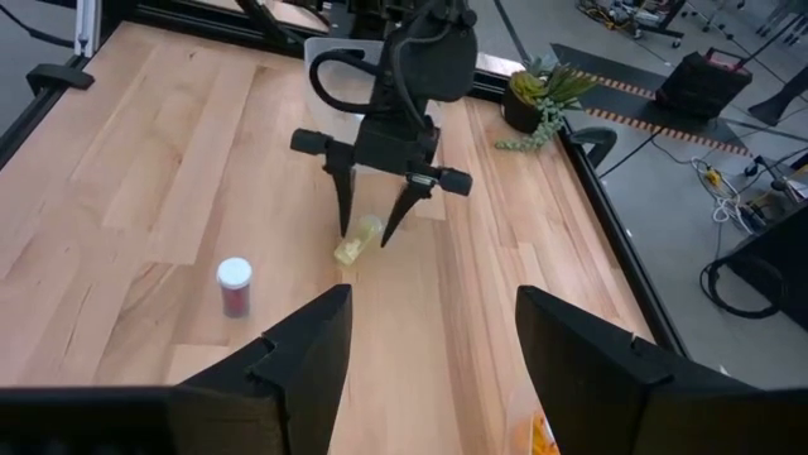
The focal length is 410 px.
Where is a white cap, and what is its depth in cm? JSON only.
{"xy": [234, 273], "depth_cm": 33.0}
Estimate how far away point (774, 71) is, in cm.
391.9
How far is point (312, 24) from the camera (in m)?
0.730
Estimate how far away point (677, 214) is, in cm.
225.3
